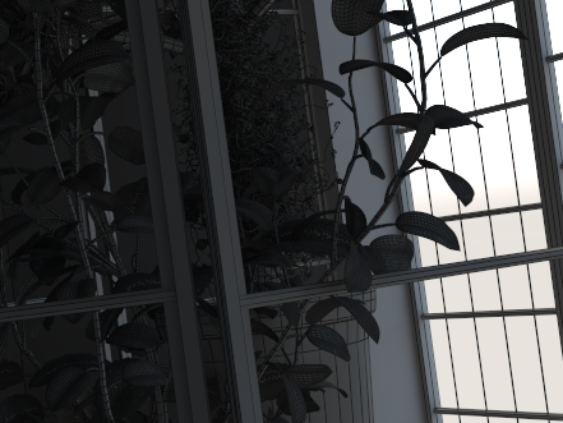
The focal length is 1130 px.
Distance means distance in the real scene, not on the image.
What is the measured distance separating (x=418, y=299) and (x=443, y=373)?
1.14 ft

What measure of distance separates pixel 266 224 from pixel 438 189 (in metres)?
2.68

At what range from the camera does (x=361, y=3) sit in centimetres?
194

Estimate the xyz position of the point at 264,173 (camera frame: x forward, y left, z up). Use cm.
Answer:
(229, 3, 8)

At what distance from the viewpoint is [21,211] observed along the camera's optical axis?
8.96ft

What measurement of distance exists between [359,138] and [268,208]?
80 cm

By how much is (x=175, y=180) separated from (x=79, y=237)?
11.9 inches

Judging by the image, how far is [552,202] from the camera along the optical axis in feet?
14.9

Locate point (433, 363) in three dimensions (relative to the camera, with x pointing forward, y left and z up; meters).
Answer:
(5.17, -0.68, -0.68)

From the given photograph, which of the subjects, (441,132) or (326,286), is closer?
(326,286)

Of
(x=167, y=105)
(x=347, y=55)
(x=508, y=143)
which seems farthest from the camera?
(x=347, y=55)

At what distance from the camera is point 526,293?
186 inches

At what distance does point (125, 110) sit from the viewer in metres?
6.37

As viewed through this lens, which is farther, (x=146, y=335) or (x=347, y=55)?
(x=347, y=55)

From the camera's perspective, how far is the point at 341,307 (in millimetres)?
2774

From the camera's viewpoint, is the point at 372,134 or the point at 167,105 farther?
the point at 372,134

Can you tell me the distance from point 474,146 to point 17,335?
8.31ft

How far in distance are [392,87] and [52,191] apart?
332 centimetres

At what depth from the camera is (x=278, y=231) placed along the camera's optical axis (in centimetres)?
254

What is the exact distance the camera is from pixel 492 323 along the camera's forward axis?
4.88 m

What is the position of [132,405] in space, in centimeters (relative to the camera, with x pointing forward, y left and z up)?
(242, 32, -42)

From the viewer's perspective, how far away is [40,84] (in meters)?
1.82

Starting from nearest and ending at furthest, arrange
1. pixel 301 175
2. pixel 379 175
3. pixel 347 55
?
pixel 379 175 < pixel 301 175 < pixel 347 55
